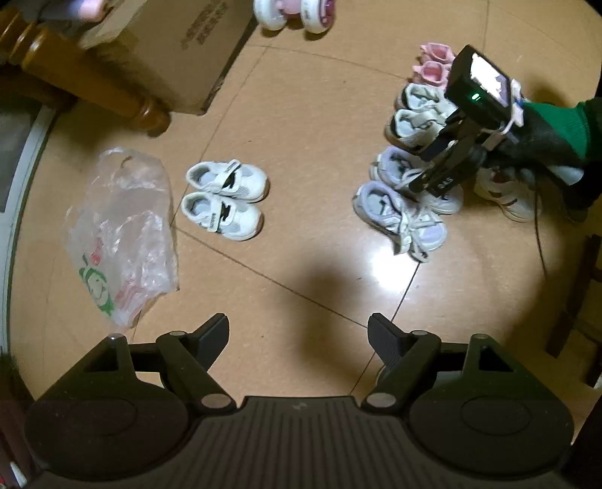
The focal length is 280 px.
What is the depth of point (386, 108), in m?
0.48
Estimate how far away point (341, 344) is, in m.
0.47
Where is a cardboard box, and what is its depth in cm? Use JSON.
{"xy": [176, 48], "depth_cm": 40.1}
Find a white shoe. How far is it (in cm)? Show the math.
Position in the image: (237, 219)
Endpoints: (216, 232), (226, 197)
Size in pixels = sqrt((226 - 216)^2 + (232 - 197)^2) = 36 px
Real size: about 6.5 cm
Depth = focal length * real size / size in pixels = 280 * 6.5 / 36 = 50.6 cm
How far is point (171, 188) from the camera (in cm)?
57.9
